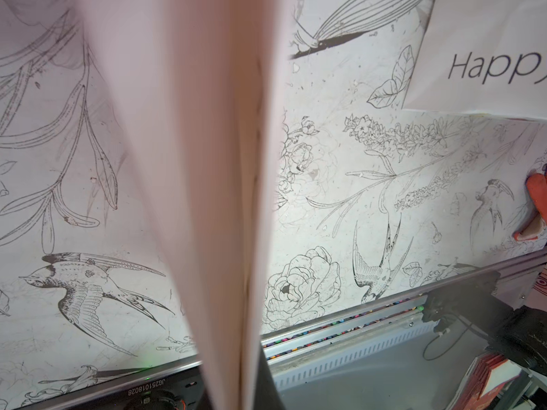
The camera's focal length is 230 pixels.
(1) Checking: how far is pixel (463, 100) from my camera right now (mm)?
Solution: 238 millimeters
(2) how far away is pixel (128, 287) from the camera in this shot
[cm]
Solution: 22.5 centimeters
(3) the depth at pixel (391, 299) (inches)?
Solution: 17.4 inches
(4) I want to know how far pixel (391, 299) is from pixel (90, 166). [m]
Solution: 0.481 meters
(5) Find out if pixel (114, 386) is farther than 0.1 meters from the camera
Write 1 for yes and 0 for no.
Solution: 1
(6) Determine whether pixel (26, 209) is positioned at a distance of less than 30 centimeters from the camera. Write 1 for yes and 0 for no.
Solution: 1
